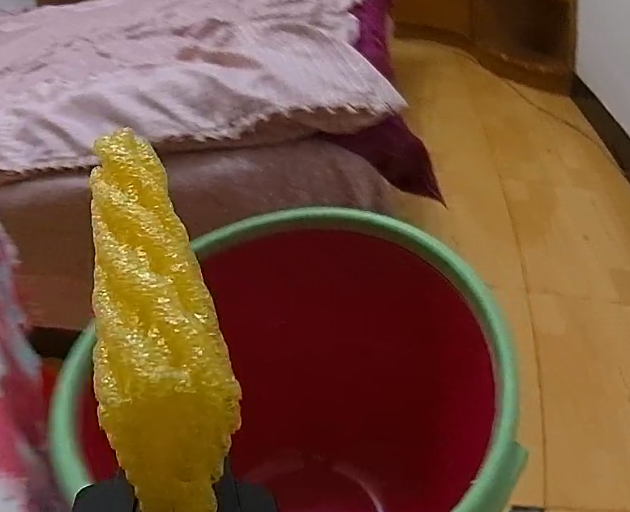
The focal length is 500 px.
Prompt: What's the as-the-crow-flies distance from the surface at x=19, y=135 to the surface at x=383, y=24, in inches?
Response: 44.8 inches

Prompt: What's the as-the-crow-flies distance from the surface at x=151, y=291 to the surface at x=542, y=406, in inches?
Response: 35.8 inches

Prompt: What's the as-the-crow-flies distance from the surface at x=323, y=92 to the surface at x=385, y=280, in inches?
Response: 13.5 inches

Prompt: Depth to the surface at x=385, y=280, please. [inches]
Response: 12.9 inches

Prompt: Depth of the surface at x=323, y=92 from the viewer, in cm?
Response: 59.4 centimetres

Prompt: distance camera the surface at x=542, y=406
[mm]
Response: 820 millimetres

